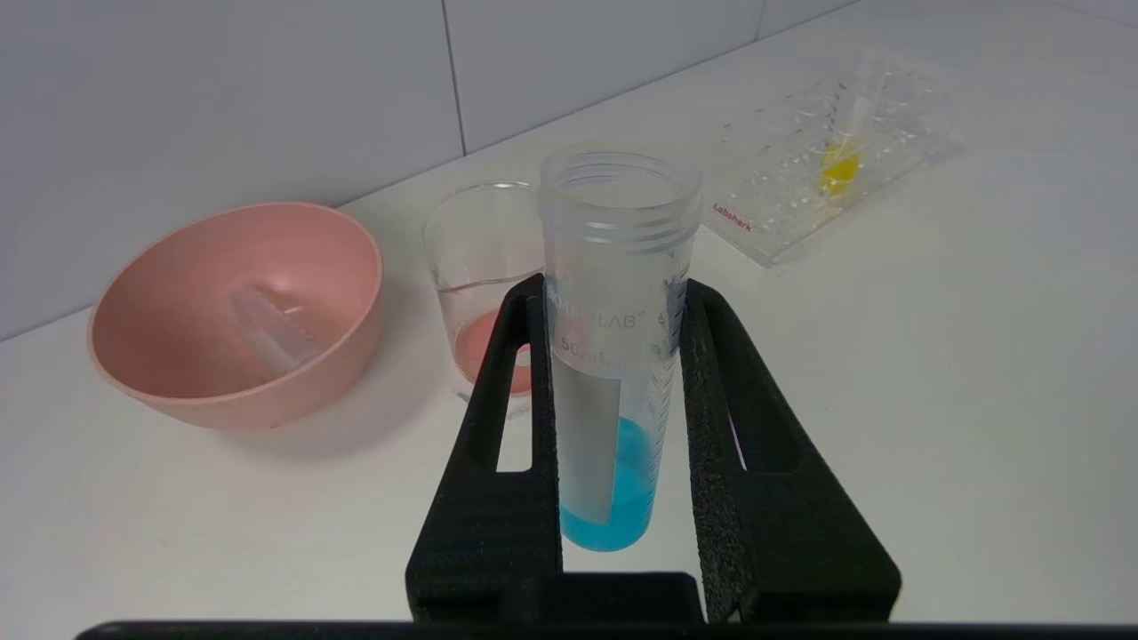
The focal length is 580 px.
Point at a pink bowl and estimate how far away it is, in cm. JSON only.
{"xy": [294, 250], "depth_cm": 37.5}
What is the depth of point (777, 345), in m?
0.39
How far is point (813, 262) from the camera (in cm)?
43.6
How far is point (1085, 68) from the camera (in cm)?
63.0
